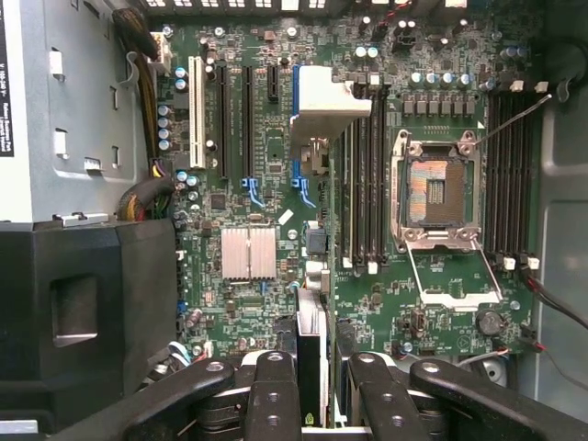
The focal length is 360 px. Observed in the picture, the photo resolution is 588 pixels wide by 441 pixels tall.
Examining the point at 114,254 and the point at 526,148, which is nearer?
the point at 114,254

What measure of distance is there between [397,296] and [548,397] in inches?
5.97

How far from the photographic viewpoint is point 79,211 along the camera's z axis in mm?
193

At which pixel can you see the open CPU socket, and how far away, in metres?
(440, 187), 0.305 metres

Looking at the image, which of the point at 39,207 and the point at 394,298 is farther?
the point at 394,298

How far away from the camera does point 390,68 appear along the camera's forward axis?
0.30 meters

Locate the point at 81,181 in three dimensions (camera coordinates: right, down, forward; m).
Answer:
(-0.116, -0.024, 0.196)

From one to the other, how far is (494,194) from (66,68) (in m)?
0.32

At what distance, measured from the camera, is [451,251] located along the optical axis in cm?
31.0

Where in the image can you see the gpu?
(312,367)

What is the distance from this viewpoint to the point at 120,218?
0.23m

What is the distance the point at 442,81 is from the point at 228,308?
0.26m

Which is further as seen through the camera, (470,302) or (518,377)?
(518,377)

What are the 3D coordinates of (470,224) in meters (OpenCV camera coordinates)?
(0.152, 0.000, 0.307)

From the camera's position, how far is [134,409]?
0.275ft

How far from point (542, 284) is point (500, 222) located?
6.5 cm

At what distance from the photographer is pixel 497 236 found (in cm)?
30.6

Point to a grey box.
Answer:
[63,110]

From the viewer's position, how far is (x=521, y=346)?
319 millimetres

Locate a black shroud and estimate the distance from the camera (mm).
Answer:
(82, 311), 175 mm

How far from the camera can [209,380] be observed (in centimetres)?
9.5
